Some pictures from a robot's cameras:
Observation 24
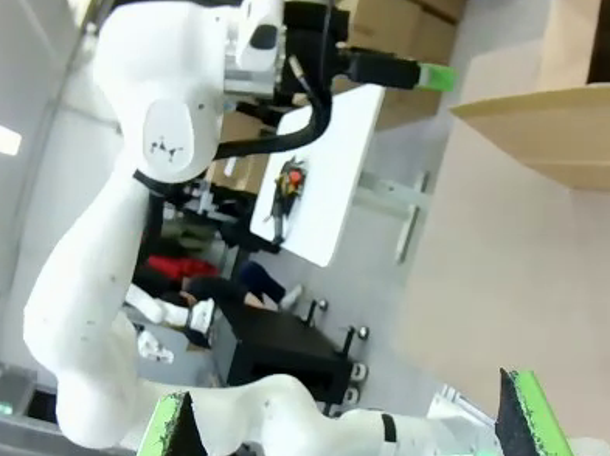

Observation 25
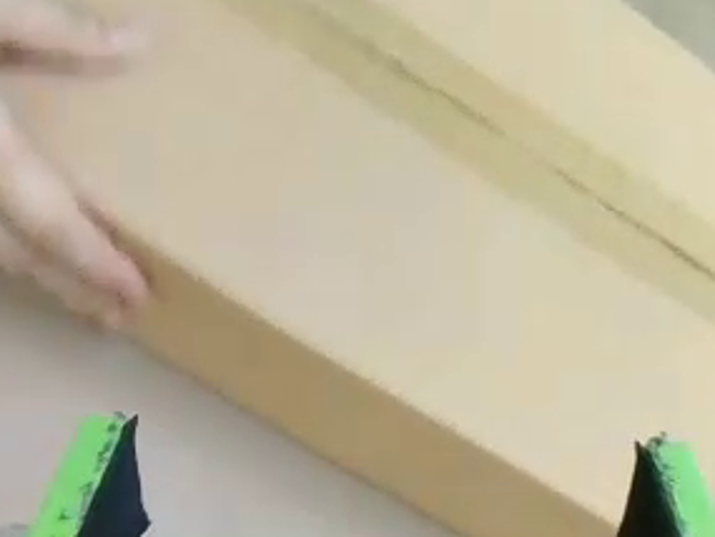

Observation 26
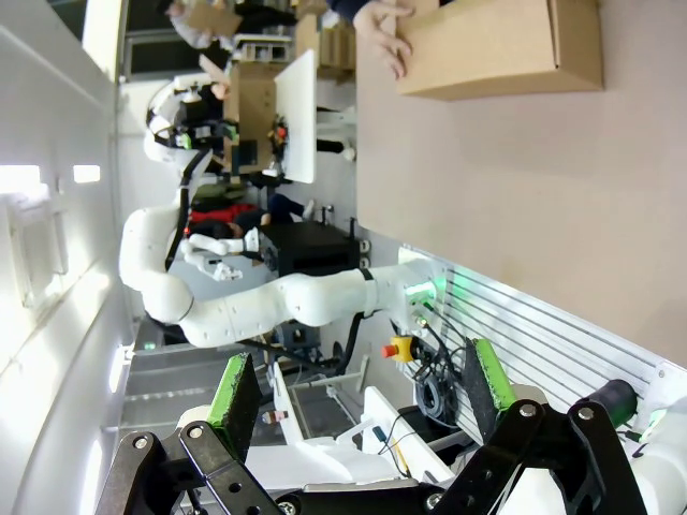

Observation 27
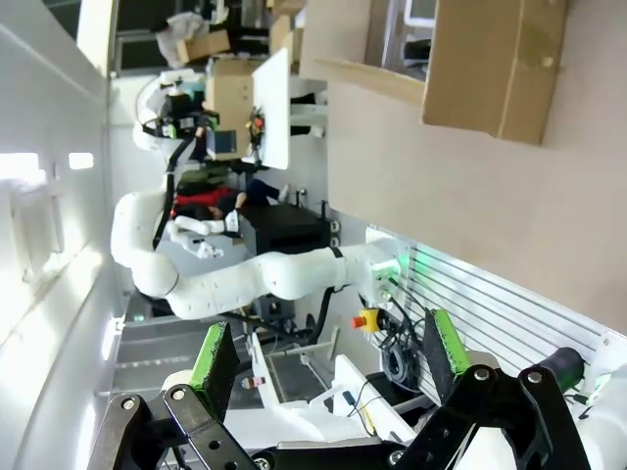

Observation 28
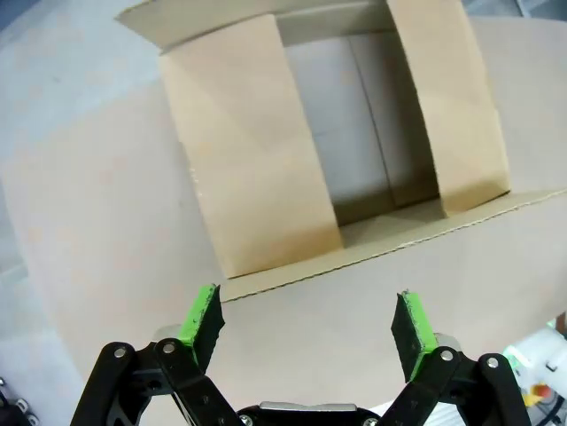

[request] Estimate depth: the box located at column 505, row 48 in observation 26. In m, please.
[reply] It's about 0.39 meters away.
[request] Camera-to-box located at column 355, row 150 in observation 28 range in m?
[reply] Depth: 0.41 meters.
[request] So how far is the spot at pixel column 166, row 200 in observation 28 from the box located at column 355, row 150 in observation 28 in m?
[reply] My estimate is 0.26 meters.
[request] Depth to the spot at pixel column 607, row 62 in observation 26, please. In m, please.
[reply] Its depth is about 0.35 meters.
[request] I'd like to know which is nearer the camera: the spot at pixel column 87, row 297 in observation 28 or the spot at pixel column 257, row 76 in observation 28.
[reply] It's the spot at pixel column 257, row 76 in observation 28.
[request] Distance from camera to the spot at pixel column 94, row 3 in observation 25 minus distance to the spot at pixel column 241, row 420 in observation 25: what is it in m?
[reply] -0.07 meters.
